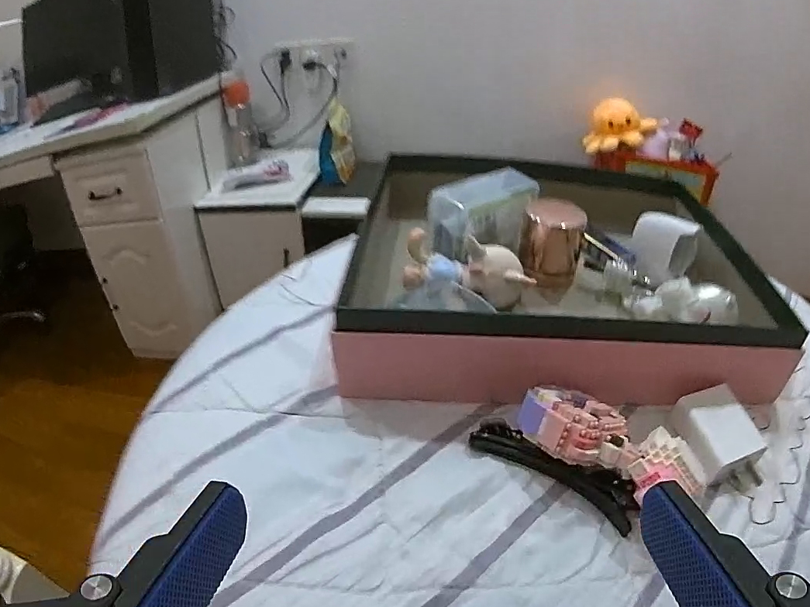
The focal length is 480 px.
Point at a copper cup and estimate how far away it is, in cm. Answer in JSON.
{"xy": [551, 241], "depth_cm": 31.8}
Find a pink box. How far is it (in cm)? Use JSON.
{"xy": [392, 353], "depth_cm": 23.8}
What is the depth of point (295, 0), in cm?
105.9
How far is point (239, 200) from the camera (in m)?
1.102
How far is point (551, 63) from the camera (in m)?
1.162
